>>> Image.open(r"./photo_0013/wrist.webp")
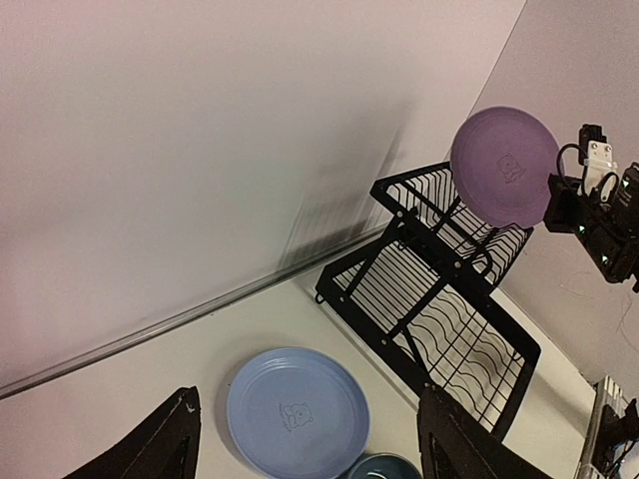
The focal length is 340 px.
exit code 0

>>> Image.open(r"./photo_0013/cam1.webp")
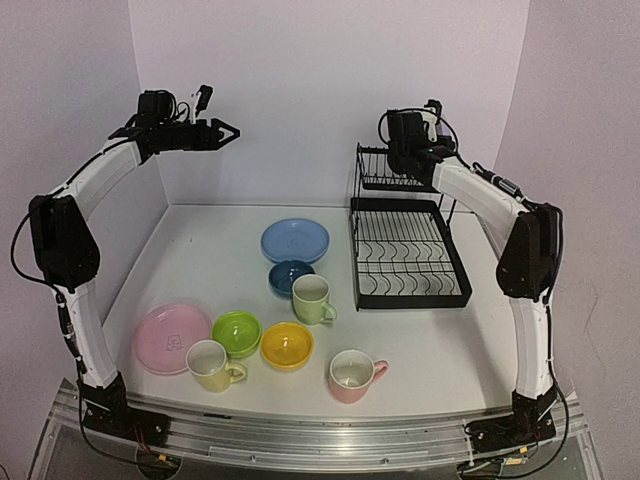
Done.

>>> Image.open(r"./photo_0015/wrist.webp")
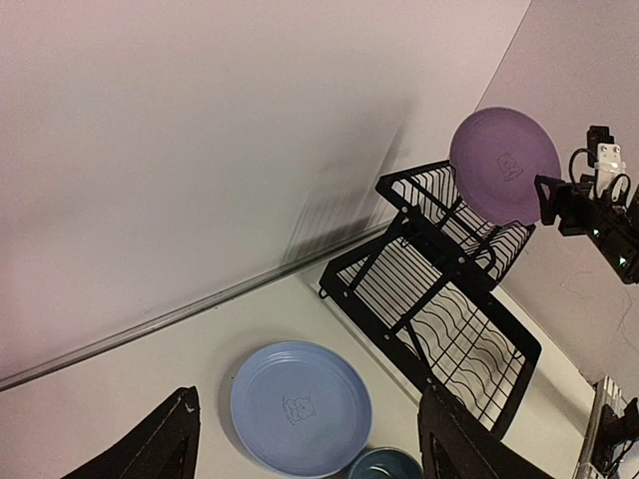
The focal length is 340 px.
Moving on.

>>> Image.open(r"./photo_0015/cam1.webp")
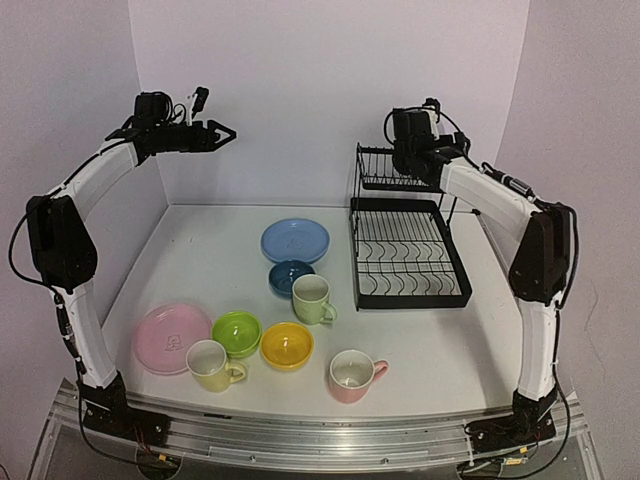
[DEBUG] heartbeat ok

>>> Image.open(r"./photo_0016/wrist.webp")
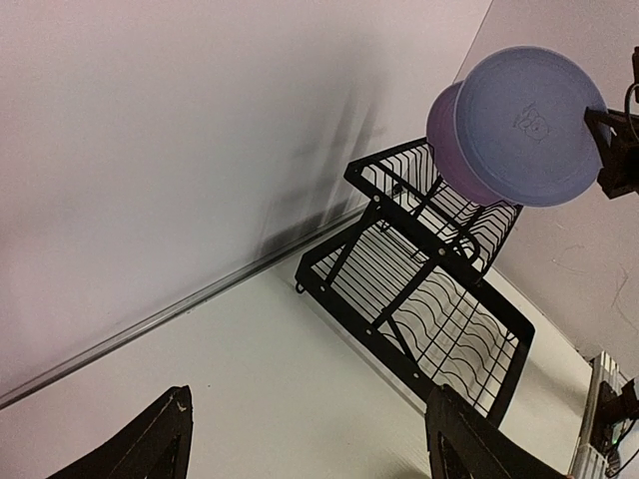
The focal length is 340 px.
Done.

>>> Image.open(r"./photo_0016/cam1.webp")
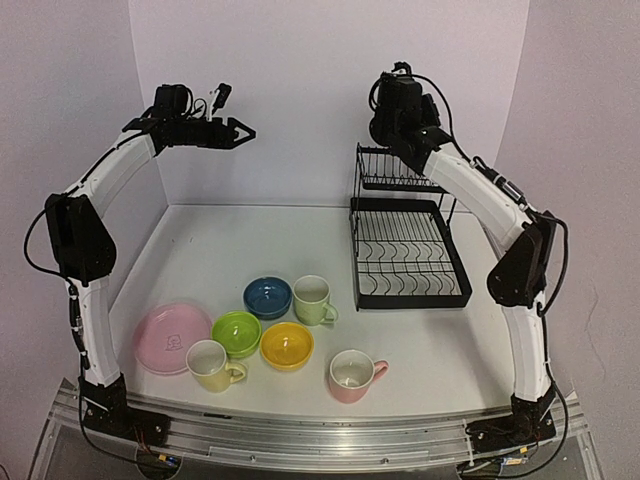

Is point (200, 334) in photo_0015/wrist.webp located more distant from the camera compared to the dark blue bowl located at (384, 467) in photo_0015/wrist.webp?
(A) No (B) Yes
(B) Yes
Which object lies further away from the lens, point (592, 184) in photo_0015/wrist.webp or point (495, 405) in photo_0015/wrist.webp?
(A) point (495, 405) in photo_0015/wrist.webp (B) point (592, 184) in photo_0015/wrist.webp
(A) point (495, 405) in photo_0015/wrist.webp
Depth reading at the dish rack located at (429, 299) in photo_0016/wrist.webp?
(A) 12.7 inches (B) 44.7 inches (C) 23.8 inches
(C) 23.8 inches
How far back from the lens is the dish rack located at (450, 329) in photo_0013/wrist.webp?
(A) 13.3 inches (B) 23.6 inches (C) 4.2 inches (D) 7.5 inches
(B) 23.6 inches
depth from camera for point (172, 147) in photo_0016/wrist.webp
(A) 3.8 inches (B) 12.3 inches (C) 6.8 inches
(B) 12.3 inches
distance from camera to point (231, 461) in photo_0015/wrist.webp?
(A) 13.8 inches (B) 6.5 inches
(A) 13.8 inches
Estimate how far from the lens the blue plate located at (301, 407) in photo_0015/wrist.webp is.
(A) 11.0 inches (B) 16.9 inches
(B) 16.9 inches
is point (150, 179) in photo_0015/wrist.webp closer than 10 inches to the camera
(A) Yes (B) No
(B) No
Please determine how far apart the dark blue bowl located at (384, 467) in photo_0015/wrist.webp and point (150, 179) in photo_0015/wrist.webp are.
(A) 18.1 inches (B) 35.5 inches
(A) 18.1 inches
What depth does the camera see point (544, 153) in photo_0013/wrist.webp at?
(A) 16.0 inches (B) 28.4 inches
(A) 16.0 inches
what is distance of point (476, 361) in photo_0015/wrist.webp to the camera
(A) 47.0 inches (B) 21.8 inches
(B) 21.8 inches
